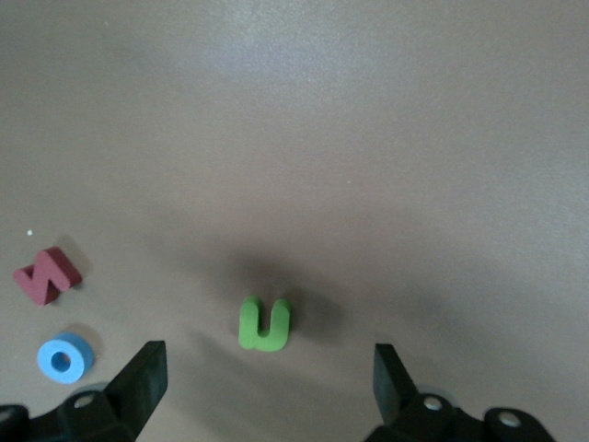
The point at (536, 40) — depth (inches)?
Answer: 5.6
Checking: how far is the point at (259, 302) from my camera right now (inches)?
Answer: 6.7
distance from camera to the point at (256, 293) (inches)?
Answer: 6.8
How much more remote from the camera is the point at (66, 284) than the point at (490, 20) (inches)?
Answer: 1.0
Less than 4 in between the lens and the point at (442, 20)? (yes/no)
Answer: no
Distance of the point at (449, 171) from the lens (inches)?
Answer: 6.1
